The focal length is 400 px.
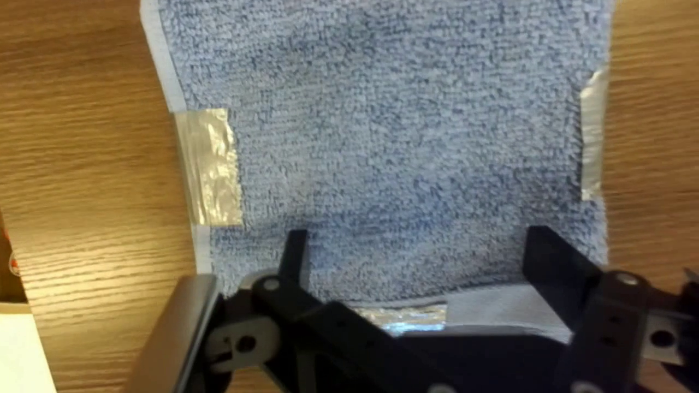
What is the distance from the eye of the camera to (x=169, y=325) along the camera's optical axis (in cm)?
9.8

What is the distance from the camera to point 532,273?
0.516 feet

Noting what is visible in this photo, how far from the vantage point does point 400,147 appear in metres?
0.164

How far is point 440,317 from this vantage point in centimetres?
17.8

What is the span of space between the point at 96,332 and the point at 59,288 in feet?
0.091

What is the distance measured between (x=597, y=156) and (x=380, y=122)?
0.088 meters

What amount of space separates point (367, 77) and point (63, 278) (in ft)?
0.571

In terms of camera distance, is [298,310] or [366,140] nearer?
[298,310]

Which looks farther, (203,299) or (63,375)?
(63,375)

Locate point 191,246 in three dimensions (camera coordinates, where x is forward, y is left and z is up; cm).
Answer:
(18.5, 7.3, -2.3)

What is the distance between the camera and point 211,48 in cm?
16.2

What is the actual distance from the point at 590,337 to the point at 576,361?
1.3cm

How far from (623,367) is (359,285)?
0.369 feet

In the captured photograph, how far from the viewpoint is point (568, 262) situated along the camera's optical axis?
5.23 inches

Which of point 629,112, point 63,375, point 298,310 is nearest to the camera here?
point 298,310

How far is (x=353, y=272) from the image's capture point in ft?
0.579

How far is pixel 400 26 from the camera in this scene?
15.7 centimetres

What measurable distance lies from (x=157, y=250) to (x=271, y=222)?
2.31 inches

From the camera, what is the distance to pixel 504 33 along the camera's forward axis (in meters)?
0.155

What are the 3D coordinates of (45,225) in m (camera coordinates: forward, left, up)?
(0.190, 0.145, -0.013)

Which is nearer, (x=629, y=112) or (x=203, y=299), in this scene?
(x=203, y=299)

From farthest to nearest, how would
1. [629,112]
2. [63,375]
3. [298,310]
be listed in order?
[63,375]
[629,112]
[298,310]

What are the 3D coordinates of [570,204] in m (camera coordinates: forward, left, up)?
(0.165, -0.090, -0.003)
